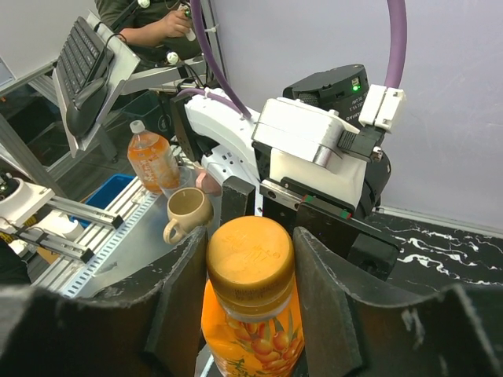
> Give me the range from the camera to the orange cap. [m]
0.127 meters.
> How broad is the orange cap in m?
0.036 meters.
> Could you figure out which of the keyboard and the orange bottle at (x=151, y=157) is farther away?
The orange bottle.
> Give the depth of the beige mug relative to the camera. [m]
0.704 meters.
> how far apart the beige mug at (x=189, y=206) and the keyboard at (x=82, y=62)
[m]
0.352 meters.
